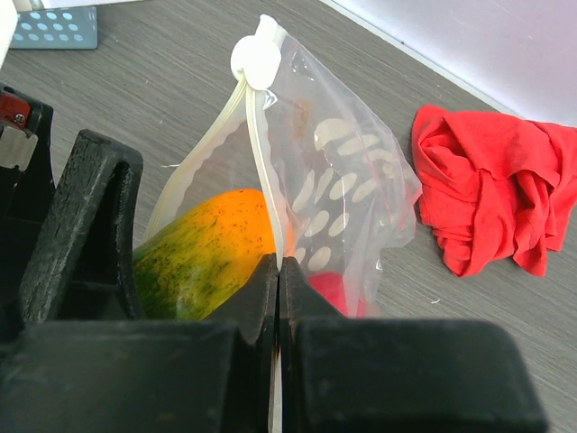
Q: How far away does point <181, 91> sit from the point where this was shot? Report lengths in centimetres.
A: 42.2
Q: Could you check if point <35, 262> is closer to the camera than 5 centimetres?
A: nope
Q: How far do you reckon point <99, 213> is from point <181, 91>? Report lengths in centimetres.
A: 37.2
